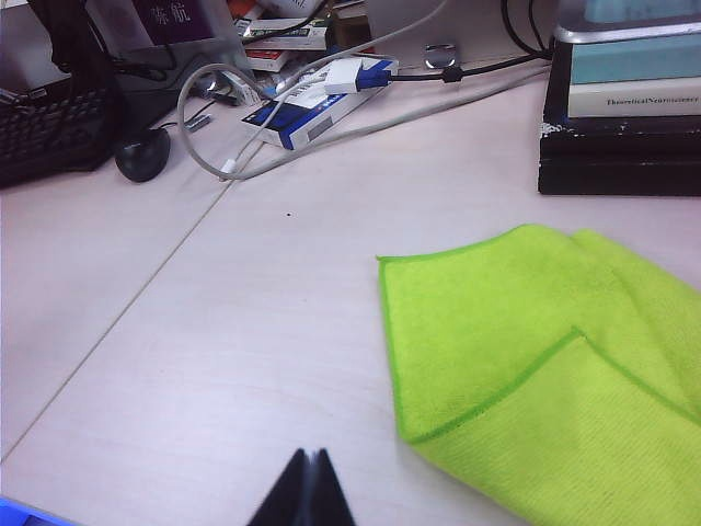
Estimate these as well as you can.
Is pixel [595, 50] or pixel [126, 187] the nearer one?
Pixel [595, 50]

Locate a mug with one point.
No mug in this image

Give me the depth of pixel [576, 161]. [cm]
Around 38.9 cm

